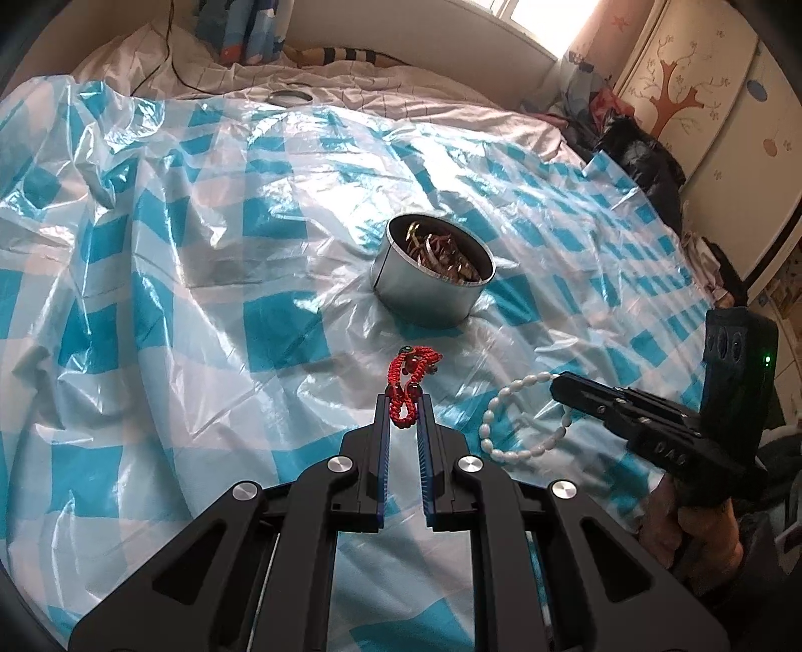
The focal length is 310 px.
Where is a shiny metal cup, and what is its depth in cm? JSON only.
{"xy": [419, 295], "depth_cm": 23.1}
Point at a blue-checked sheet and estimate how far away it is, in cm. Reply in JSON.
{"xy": [196, 333], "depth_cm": 16.4}
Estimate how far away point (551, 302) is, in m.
0.31
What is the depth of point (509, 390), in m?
0.22
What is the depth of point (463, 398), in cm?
21.0
